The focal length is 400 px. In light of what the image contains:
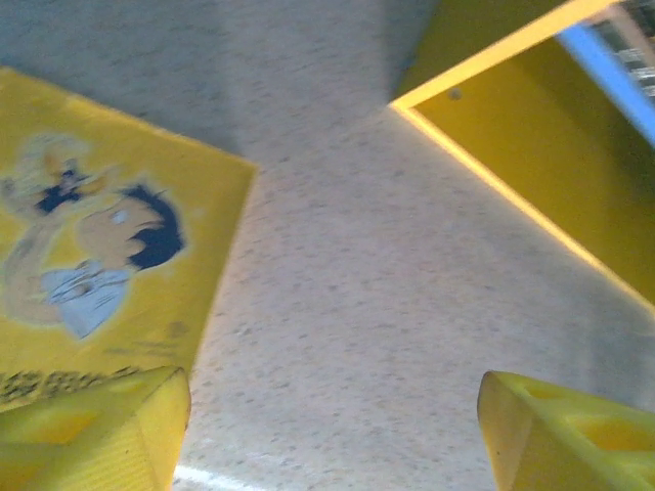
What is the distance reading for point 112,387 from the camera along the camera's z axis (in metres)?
0.08

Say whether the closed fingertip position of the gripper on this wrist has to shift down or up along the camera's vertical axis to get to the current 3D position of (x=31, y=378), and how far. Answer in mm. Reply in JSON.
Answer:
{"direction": "down", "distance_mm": 34}

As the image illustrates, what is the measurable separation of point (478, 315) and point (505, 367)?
61 mm

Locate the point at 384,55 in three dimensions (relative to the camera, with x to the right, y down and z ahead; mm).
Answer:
(44, -146, 307)

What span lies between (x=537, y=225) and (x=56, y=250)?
38.6 cm

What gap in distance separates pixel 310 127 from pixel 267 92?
0.122ft

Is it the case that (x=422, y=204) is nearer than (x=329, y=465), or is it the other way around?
(x=329, y=465)

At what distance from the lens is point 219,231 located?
236mm

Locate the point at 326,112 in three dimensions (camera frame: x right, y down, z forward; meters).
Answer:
(0.000, -0.096, 0.286)

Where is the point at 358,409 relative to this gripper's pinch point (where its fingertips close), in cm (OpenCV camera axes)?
(2.2, 9.0, 20.6)

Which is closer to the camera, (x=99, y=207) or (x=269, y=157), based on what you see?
(x=99, y=207)

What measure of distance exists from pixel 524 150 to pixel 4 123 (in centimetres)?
37.5

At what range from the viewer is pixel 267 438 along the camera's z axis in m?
0.27

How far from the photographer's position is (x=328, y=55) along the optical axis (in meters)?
0.29

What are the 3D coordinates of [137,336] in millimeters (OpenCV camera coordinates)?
(-105, 50, 219)

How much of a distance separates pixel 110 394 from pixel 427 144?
0.981 ft

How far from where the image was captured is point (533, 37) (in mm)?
201

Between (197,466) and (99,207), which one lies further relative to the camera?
(197,466)

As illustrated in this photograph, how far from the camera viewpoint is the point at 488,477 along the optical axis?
0.35 meters

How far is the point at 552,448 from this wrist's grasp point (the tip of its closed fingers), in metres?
0.05

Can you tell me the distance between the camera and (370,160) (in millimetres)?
302

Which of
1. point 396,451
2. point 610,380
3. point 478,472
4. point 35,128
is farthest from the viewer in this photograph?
point 610,380

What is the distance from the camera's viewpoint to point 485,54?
22.5 centimetres

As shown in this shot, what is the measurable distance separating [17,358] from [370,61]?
29.1cm

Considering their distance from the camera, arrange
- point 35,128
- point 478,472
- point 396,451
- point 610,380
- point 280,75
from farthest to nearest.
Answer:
point 610,380
point 478,472
point 396,451
point 280,75
point 35,128

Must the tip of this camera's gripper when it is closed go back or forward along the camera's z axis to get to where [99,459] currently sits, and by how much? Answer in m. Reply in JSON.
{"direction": "back", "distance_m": 0.033}

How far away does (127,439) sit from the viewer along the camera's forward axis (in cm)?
6.7
